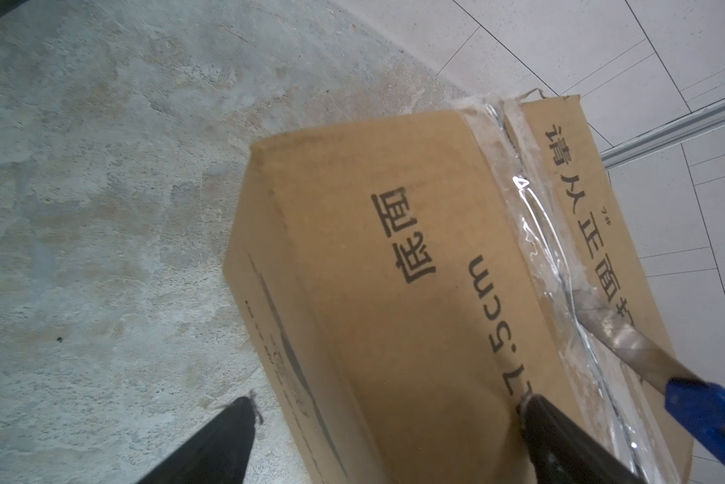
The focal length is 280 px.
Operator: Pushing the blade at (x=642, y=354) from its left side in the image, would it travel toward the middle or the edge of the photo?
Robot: The edge
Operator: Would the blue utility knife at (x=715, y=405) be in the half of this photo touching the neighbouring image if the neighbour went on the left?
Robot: No
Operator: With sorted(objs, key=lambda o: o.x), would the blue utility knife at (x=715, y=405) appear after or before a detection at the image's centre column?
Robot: After
